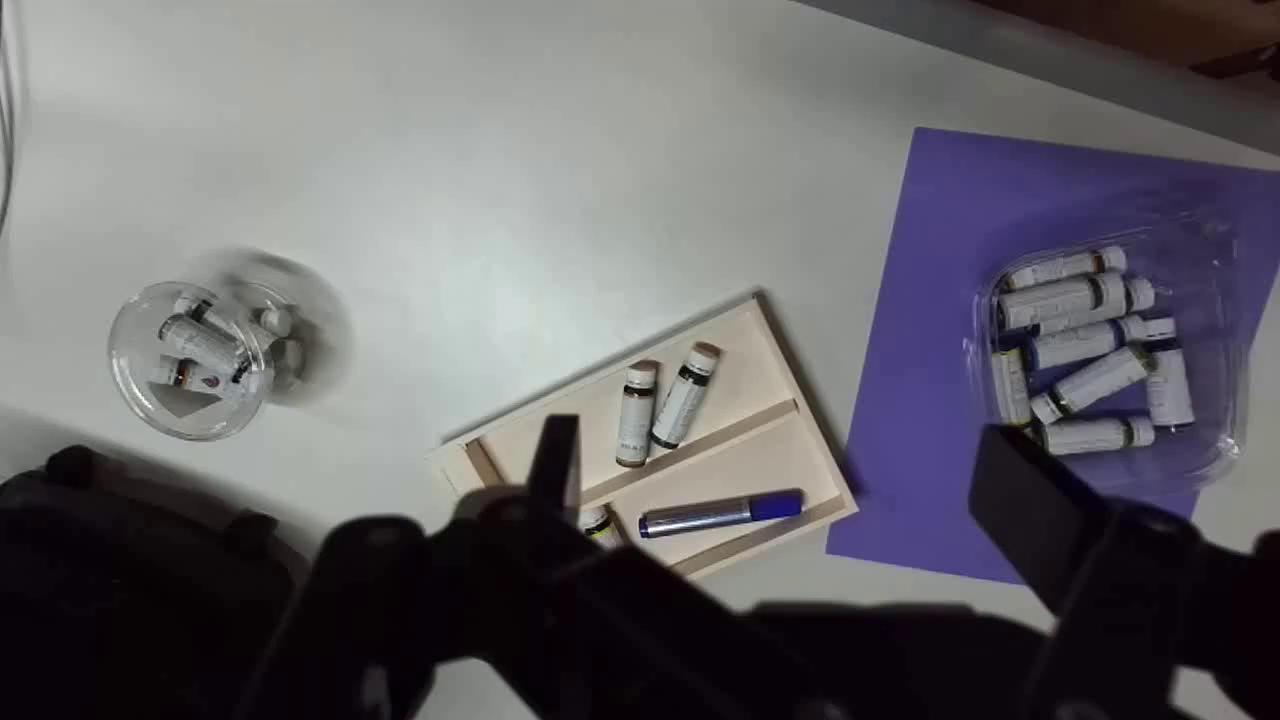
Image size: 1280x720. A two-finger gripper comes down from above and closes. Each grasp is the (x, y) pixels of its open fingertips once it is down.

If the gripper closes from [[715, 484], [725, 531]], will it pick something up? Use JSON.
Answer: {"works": true}

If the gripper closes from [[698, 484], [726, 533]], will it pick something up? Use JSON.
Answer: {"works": true}

